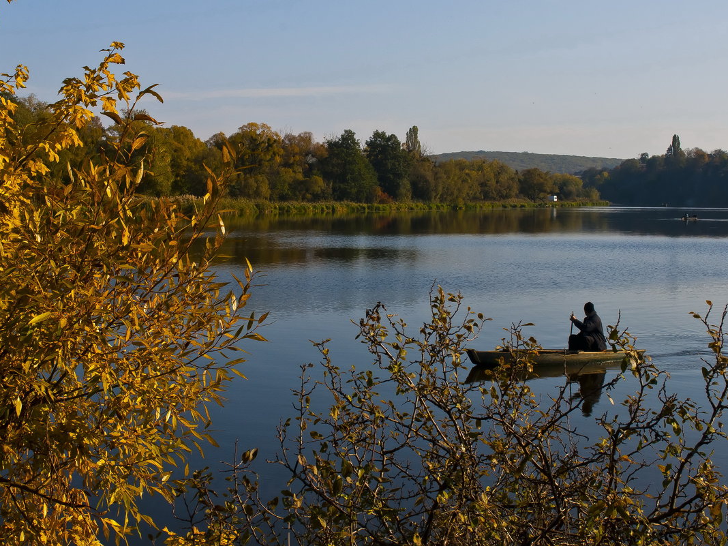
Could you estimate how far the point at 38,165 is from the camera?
386 centimetres

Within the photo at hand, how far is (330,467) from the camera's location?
13.2 feet

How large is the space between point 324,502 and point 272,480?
17.3 feet

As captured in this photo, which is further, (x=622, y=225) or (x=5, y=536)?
(x=622, y=225)

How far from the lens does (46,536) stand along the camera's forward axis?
331 cm

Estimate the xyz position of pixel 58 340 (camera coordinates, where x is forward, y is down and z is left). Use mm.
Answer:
(2942, 282, 1275)

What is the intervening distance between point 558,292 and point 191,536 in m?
22.5

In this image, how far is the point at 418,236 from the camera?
52005 millimetres

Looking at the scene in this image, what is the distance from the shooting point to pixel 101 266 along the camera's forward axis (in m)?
3.38

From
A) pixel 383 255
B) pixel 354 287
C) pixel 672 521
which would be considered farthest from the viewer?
pixel 383 255

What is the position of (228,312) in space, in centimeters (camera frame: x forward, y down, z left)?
(357, 20, 69)

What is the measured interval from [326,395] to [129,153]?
9.35 m

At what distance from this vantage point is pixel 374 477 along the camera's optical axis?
414cm

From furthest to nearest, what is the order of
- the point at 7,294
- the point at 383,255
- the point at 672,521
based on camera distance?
the point at 383,255
the point at 672,521
the point at 7,294

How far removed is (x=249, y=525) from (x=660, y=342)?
15.1 metres

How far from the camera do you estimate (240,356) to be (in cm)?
1544

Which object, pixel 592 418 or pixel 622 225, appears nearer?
pixel 592 418

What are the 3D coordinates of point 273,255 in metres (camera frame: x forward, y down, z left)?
(35.62, -0.89, 4.56)

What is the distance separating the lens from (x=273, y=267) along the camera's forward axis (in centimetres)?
3061

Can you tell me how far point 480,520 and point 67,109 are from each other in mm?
3083

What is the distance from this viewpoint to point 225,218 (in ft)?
230

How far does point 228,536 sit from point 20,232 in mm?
2070

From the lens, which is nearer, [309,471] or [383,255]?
[309,471]
